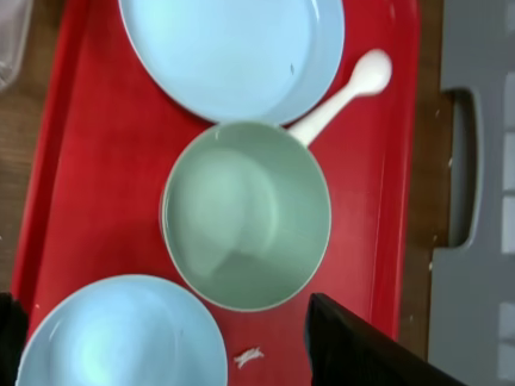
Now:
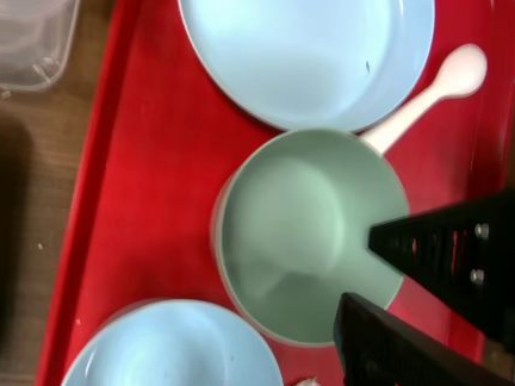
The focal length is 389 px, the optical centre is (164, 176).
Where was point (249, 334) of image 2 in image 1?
[193, 303]
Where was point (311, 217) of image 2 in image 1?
[248, 202]
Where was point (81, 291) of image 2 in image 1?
[39, 277]
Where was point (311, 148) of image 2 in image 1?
[243, 139]
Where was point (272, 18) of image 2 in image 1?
[206, 26]
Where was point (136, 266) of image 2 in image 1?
[90, 251]
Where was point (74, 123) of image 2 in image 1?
[28, 122]
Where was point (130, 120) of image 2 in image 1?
[80, 119]
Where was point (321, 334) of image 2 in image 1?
[256, 300]
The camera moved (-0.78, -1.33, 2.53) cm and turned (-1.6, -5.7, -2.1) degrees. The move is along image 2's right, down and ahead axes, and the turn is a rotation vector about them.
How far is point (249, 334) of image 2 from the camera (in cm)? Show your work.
Match in image 1: (193, 303)
Lens distortion: small
Without the rotation = (193, 303) rotated by (1.6, 5.7, 2.1) degrees = (227, 294)
Parallax in y = 294 − 334 = -40 px
Pixels from centre = 294 − 176 = 118 px
Depth = (focal length × move down − pixels from centre × move ahead) ÷ parallax = (389 × (-1.33) − 118 × 2.53) ÷ (-40) = (-517.37 − 298.54) ÷ (-40) = -815.91 ÷ (-40) = 20.4 cm
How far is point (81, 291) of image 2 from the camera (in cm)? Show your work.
Match in image 1: (39, 277)
Lens distortion: small
Without the rotation = (39, 277) rotated by (1.6, 5.7, 2.1) degrees = (78, 259)
Parallax in y = 259 − 291 = -32 px
Pixels from centre = 259 − 176 = 83 px
Depth = (focal length × move down − pixels from centre × move ahead) ÷ parallax = (389 × (-1.33) − 83 × 2.53) ÷ (-32) = (-517.37 − 209.99) ÷ (-32) = -727.36 ÷ (-32) = 22.7 cm
